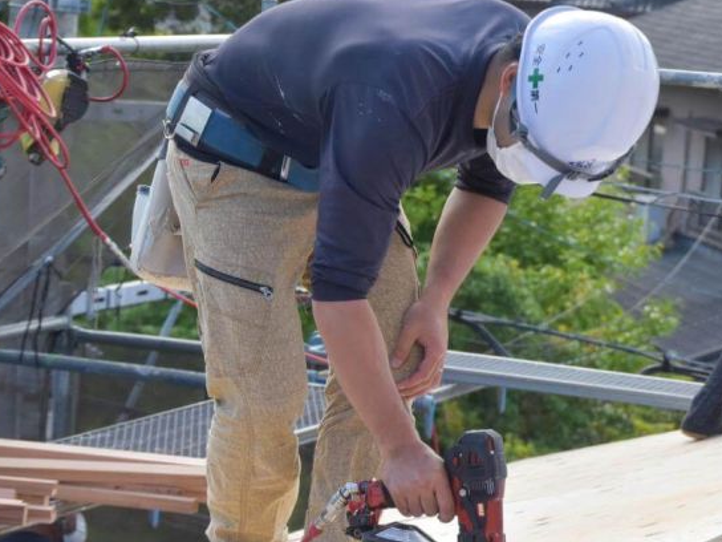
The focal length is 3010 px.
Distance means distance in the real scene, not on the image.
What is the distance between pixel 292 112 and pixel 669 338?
141 ft

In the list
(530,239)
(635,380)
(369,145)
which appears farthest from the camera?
(530,239)

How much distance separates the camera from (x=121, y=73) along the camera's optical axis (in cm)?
1151

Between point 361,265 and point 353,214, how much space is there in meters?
0.11

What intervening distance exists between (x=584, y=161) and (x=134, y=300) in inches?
384

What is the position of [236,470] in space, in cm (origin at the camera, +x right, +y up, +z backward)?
(-25, -40, -603)

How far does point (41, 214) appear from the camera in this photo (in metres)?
12.1

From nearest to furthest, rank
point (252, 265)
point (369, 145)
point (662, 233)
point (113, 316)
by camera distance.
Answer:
point (369, 145), point (252, 265), point (113, 316), point (662, 233)

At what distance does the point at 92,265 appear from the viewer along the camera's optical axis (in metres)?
13.4

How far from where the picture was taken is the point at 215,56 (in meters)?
6.13

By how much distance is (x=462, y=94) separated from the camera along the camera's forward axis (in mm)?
5301

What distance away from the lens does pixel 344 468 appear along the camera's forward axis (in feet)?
20.2

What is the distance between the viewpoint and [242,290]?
19.3 feet

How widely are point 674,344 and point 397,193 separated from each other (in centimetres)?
4294

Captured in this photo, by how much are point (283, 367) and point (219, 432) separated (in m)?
0.21

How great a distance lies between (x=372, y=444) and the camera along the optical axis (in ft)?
20.4

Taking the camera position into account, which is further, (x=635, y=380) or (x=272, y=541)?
(x=635, y=380)

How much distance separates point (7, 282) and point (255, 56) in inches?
285

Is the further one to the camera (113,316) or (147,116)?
(113,316)

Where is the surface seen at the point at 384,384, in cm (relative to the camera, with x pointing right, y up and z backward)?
(4, -20, -527)

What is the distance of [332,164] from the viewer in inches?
199

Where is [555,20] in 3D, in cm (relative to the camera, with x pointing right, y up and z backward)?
(33, 43, -517)

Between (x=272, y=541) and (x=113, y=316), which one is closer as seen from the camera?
(x=272, y=541)
